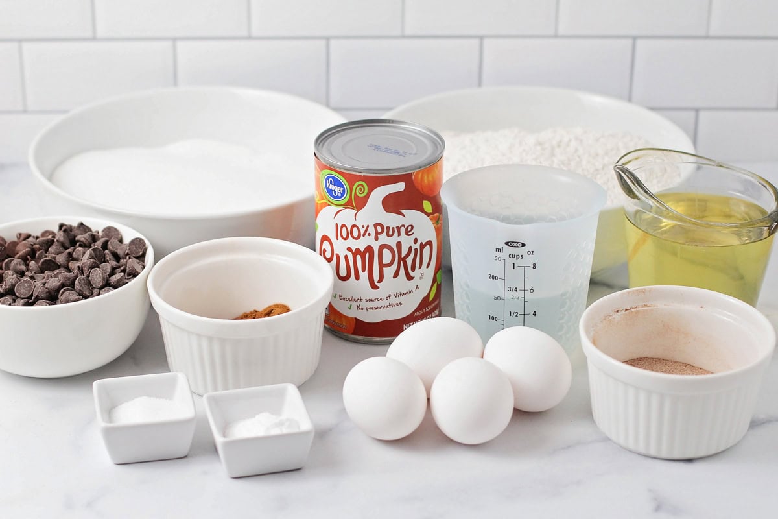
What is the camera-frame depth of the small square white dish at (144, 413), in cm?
92.0
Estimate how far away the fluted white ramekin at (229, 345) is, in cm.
98.4
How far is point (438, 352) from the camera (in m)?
0.953
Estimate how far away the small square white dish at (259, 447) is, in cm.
91.5
